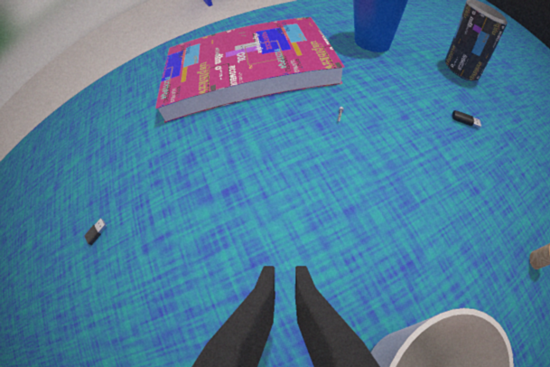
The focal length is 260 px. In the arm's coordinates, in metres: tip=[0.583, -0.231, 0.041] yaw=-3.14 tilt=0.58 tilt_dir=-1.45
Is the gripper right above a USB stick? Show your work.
USB stick: at (465, 118)
Spot straight below the gripper: (292, 295)
Gap right in the image ≈ 0.220 m
Gap up in the image ≈ 0.191 m
Image right, in the arm's axes = (cos(yaw), sin(yaw)) = (cos(-3.14), sin(-3.14)) = (-1.000, -0.002)
Image up, in the arm's axes = (-sin(yaw), cos(yaw)) = (0.002, -1.000)
Move = gap right × image right + gap up × image up = 0.220 × (-1.000, -0.002) + 0.191 × (0.002, -1.000) = (-0.220, -0.191) m
Goal = tip + move = (0.583, -0.231) + (-0.220, -0.191) = (0.363, -0.422) m
Length of the move = √((-0.220)² + (-0.191)²) = 0.291 m
Lined up (within 0.02 m)? 0.291 ≥ 0.02, so no
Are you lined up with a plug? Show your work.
Plug: at (95, 231)
Spot straight below the gripper: (292, 295)
Gap right in the image ≈ -0.216 m
Gap up in the image ≈ 0.055 m
Image right, in the arm's axes = (cos(yaw), sin(yaw)) = (cos(-3.14), sin(-3.14)) = (-1.000, -0.002)
Image up, in the arm's axes = (-sin(yaw), cos(yaw)) = (0.002, -1.000)
Move = gap right × image right + gap up × image up = -0.216 × (-1.000, -0.002) + 0.055 × (0.002, -1.000) = (0.216, -0.055) m
Goal = tip + move = (0.583, -0.231) + (0.216, -0.055) = (0.799, -0.286) m
Length of the move = √(0.216² + (-0.055)²) = 0.223 m
Lined up (within 0.02 m)? 0.223 ≥ 0.02, so no
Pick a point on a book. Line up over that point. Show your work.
Book: at (246, 66)
Spot straight below the gripper: (292, 295)
Gap right in the image ≈ -0.053 m
Gap up in the image ≈ 0.262 m
Image right, in the arm's axes = (cos(yaw), sin(yaw)) = (cos(-3.14), sin(-3.14)) = (-1.000, -0.002)
Image up, in the arm's axes = (-sin(yaw), cos(yaw)) = (0.002, -1.000)
Move = gap right × image right + gap up × image up = -0.053 × (-1.000, -0.002) + 0.262 × (0.002, -1.000) = (0.054, -0.262) m
Goal = tip + move = (0.583, -0.231) + (0.054, -0.262) = (0.637, -0.493) m
Length of the move = √(0.054² + (-0.262)²) = 0.268 m
Lined up already (within 0.02 m)? 0.268 ≥ 0.02, so no
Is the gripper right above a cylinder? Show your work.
Cylinder: at (545, 256)
Spot straight below the gripper: (292, 295)
Gap right in the image ≈ 0.259 m
Gap up in the image ≈ 0.007 m
Image right, in the arm's axes = (cos(yaw), sin(yaw)) = (cos(-3.14), sin(-3.14)) = (-1.000, -0.002)
Image up, in the arm's axes = (-sin(yaw), cos(yaw)) = (0.002, -1.000)
Move = gap right × image right + gap up × image up = 0.259 × (-1.000, -0.002) + 0.007 × (0.002, -1.000) = (-0.259, -0.008) m
Goal = tip + move = (0.583, -0.231) + (-0.259, -0.008) = (0.324, -0.239) m
Length of the move = √((-0.259)² + (-0.008)²) = 0.259 m
Lined up (within 0.02 m)? 0.259 ≥ 0.02, so no
